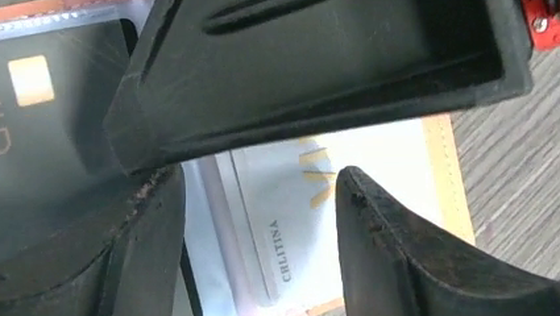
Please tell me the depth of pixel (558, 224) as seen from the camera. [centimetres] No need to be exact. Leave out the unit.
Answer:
21
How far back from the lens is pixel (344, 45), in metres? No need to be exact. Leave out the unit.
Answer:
0.10
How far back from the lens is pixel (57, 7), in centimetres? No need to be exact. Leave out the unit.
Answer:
14
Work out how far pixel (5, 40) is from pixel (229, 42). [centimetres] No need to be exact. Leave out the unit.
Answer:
6
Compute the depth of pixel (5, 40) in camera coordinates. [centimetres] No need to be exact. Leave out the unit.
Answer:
13
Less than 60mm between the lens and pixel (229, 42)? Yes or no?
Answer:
no
